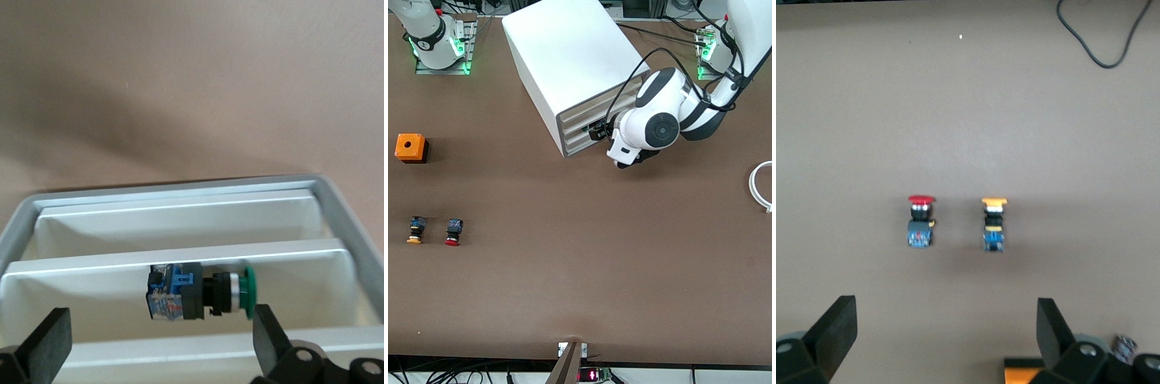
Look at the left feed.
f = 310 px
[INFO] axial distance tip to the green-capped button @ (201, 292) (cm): 5.2
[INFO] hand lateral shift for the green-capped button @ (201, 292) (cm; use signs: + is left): -2.3
